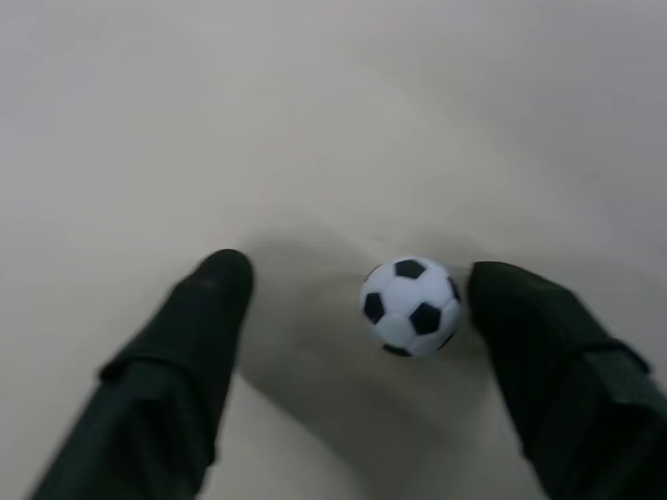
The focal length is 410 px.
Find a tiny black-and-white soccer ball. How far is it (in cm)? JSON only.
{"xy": [411, 306], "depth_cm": 8.2}
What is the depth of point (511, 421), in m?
0.078
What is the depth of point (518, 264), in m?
0.097
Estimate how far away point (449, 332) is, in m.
0.083
